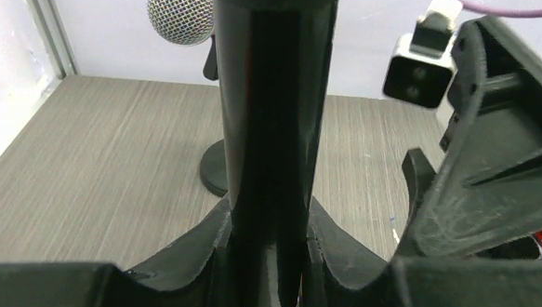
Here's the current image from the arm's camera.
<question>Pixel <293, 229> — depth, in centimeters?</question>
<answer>It's about 9.5 centimeters away.</answer>
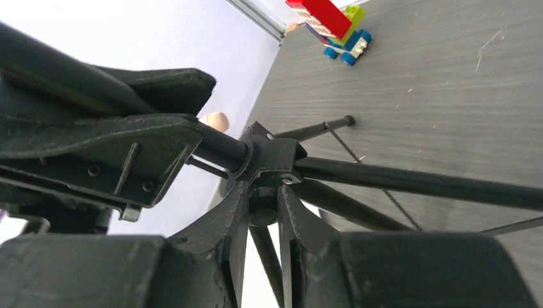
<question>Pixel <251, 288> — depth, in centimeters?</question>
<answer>It's about 48.6 centimeters away.</answer>
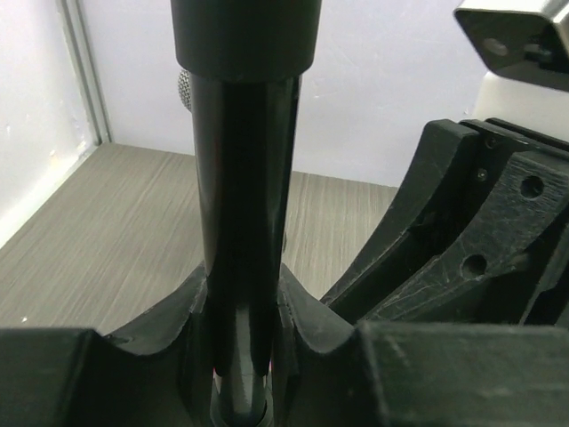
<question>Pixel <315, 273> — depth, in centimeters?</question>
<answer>It's about 53.0 centimeters away.</answer>
